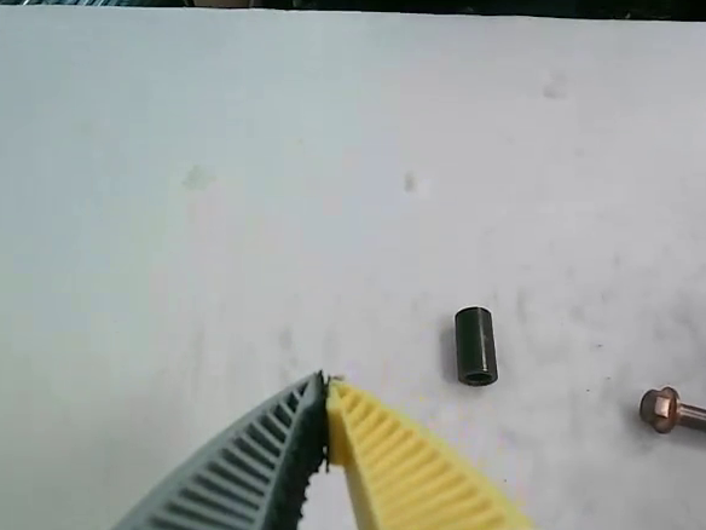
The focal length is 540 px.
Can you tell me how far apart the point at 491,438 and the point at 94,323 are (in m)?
0.220

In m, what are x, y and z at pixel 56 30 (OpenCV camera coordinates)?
(-0.274, -0.216, 0.515)

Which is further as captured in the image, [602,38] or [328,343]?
[602,38]

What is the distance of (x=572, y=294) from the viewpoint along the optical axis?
28.7 cm

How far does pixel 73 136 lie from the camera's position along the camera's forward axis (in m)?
0.418

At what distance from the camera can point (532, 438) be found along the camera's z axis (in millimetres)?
248

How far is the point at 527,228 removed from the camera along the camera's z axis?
313mm

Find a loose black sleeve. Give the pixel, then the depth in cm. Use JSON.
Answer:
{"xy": [475, 345], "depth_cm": 25.8}

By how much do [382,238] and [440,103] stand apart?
126 millimetres

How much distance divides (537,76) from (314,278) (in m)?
0.224

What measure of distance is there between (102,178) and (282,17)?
21.4 centimetres

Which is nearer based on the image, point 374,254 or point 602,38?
point 374,254

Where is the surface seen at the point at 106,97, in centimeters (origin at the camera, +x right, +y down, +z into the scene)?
(-19.5, -13.3, 44.2)

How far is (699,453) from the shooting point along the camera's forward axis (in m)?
0.234

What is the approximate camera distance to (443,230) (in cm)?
31.8

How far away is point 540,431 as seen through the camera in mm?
249

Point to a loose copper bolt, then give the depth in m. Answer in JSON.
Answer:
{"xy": [690, 413], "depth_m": 0.234}

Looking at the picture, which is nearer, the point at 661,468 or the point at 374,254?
the point at 661,468

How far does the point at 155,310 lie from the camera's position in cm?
30.7
